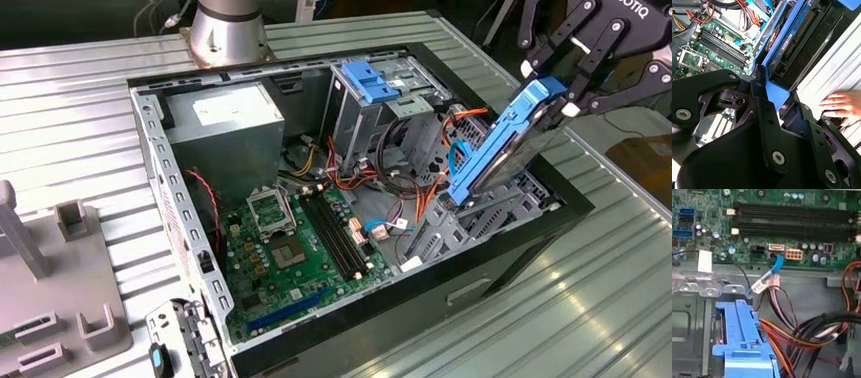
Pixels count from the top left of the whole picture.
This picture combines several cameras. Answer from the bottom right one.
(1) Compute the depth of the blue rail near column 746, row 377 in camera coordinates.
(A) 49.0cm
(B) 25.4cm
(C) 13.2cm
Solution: C
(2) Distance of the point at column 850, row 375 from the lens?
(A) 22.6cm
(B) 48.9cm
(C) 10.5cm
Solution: B
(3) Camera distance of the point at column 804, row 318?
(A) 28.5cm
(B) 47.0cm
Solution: B
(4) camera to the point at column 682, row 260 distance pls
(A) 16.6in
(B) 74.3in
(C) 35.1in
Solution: A
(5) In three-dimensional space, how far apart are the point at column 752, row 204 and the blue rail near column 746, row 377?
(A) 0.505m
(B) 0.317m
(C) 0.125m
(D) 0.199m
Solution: B
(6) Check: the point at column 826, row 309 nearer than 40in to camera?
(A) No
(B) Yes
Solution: B
